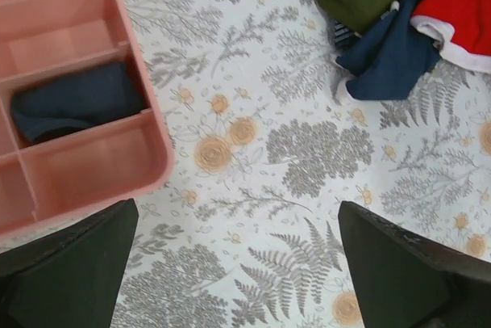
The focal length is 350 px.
Prompt: Would the left arm have the shorter reach to the pink tray near column 5, row 27, if arms stood at the photo's left and right edges?
Response: yes

Prompt: If the robot turned its wrist camera as little as possible so that the pink tray near column 5, row 27 ended up dead centre, would it turn left or right?
Response: left

